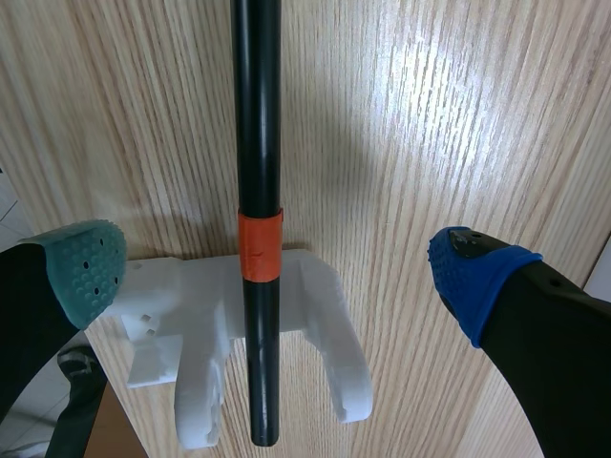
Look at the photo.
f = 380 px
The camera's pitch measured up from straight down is 35°.
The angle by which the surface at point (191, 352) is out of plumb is 1°.
